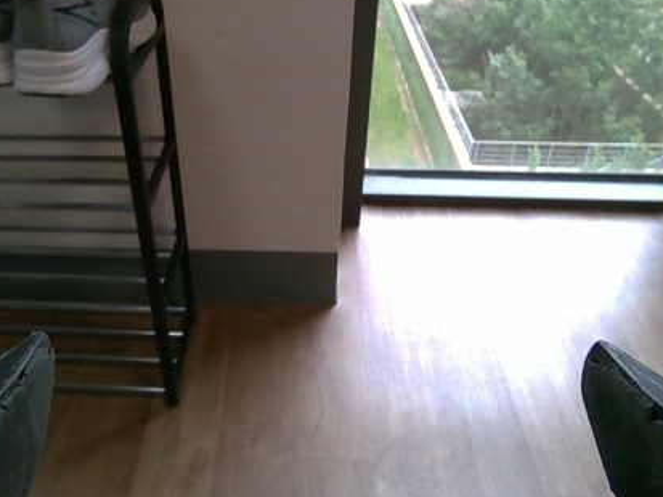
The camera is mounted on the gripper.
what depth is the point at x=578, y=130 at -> That's 1.5 meters.
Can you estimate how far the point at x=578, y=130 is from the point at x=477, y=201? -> About 0.3 meters, straight-line.
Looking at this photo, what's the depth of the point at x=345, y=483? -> The camera is 0.9 meters from the point at x=345, y=483.
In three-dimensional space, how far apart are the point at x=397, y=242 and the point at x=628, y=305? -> It's about 0.4 meters.
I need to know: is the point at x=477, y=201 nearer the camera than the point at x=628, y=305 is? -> nope
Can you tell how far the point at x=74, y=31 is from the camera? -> About 0.6 meters from the camera.
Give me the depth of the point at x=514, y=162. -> Its depth is about 1.5 meters.
